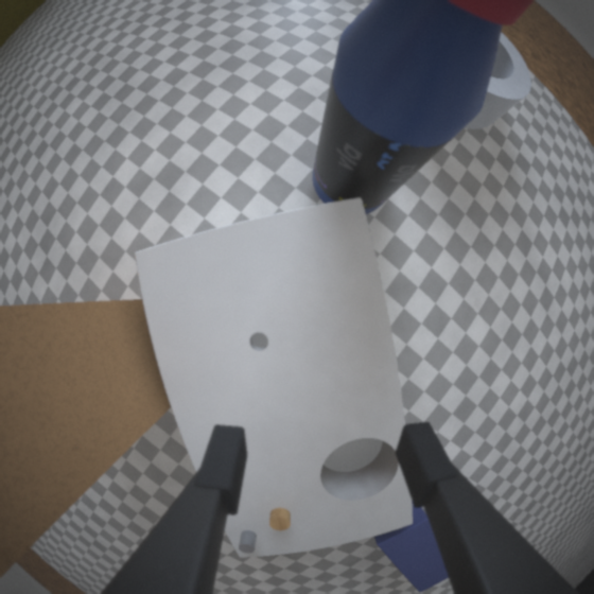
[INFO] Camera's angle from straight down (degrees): 2
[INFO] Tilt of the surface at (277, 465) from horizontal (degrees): 0
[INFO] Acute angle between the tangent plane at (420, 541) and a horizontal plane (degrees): 0
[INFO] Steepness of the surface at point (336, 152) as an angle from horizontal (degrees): 90
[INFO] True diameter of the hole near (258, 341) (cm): 0.8
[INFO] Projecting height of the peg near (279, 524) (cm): 0.8
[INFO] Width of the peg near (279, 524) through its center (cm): 1.1
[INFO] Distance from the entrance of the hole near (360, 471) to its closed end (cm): 2.8
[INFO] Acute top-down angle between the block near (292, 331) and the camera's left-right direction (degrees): 77
